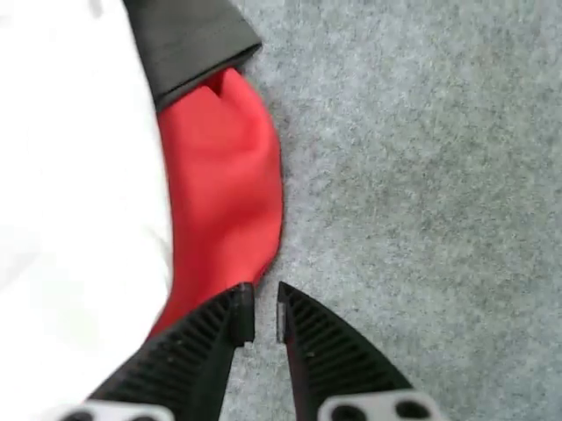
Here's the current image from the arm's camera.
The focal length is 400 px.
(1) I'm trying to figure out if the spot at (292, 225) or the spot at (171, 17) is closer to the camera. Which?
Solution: The spot at (171, 17).
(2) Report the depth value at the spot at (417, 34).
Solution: About 6.6 in.
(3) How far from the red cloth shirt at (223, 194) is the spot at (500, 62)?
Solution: About 5.2 in.
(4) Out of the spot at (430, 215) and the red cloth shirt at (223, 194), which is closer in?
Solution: The red cloth shirt at (223, 194).
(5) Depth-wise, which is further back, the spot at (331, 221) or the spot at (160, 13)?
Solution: The spot at (331, 221).
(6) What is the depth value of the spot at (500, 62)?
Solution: About 6.8 in.
